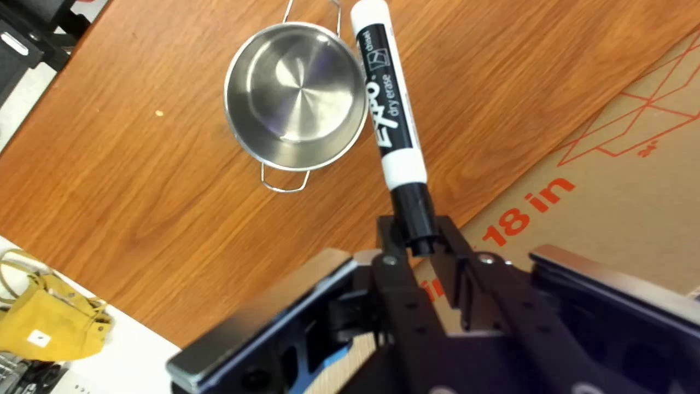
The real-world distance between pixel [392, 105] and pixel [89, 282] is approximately 36.1 cm.
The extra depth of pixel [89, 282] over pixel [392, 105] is 21.5 cm.
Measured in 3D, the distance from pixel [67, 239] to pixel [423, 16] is 36.3 cm.
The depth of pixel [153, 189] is 34.9 cm.
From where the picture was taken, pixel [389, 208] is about 36.3 cm away.
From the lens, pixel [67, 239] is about 36.3 cm away.
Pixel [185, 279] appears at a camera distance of 38.3 cm.
